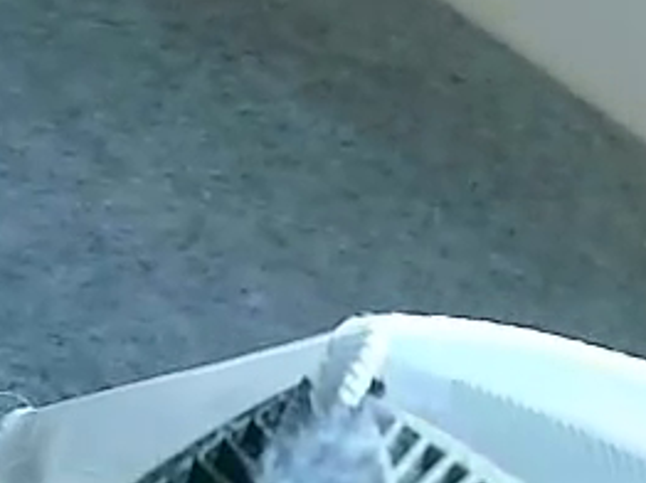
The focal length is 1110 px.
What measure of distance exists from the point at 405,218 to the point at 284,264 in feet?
0.191

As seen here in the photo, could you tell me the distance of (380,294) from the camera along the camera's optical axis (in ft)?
1.318

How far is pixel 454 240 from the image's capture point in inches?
16.97

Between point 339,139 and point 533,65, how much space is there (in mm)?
117

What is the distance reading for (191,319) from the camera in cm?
37.3

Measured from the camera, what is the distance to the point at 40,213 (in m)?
0.389

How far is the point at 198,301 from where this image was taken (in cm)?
38.0

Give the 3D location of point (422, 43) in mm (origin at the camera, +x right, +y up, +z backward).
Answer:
(46, 91, -512)

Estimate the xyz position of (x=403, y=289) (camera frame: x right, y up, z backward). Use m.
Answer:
(0.029, -0.018, -0.406)

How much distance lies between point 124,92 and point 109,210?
0.210ft

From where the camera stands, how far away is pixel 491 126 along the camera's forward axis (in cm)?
48.4

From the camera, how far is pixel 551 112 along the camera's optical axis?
50.2 cm

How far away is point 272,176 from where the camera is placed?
0.428 m

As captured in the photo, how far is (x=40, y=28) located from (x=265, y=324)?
16.6cm

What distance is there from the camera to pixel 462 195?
44.9cm

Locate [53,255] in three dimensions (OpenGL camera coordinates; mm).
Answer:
(-91, -5, -378)
